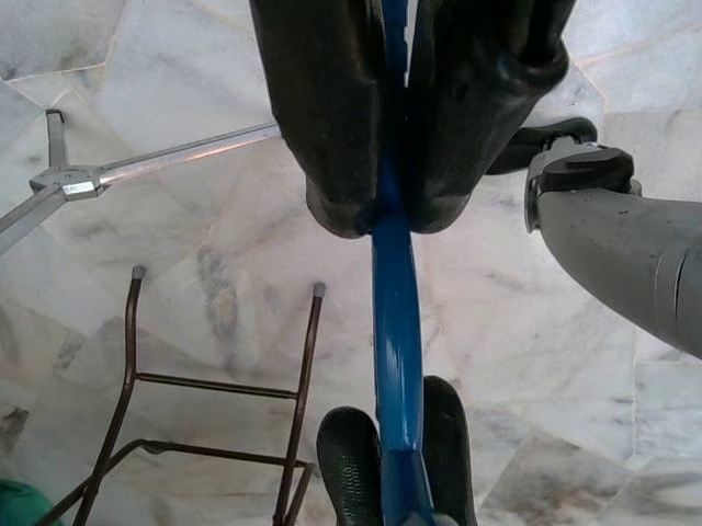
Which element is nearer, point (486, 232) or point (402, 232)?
point (402, 232)

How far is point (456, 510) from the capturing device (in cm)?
10.5

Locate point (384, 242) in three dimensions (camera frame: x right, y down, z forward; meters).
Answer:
(0.006, -0.005, 0.087)

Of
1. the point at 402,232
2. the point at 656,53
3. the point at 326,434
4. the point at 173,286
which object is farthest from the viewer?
the point at 173,286

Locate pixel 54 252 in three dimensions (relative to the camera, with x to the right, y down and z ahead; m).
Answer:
(-0.642, -0.033, 0.936)

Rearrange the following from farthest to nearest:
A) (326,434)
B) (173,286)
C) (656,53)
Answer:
(173,286) → (656,53) → (326,434)

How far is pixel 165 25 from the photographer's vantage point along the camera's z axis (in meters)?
0.703

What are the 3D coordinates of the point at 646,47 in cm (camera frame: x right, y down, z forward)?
(44.2, -33.2, 65.9)

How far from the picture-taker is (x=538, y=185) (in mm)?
401

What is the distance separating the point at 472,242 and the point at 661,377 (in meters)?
0.559

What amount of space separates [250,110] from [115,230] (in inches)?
15.43

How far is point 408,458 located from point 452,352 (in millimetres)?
903

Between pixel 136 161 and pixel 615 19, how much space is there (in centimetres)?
71.2

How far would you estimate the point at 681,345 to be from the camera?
228 millimetres

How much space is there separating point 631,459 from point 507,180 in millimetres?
844

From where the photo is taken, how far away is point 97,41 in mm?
726

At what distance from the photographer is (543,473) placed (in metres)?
1.152

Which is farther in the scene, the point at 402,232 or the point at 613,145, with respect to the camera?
the point at 613,145

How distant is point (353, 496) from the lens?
11.2 centimetres

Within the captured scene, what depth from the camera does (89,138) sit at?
2.655 feet

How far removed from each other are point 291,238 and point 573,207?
1.973 feet

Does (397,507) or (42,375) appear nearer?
(397,507)

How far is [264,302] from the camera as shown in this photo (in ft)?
3.075
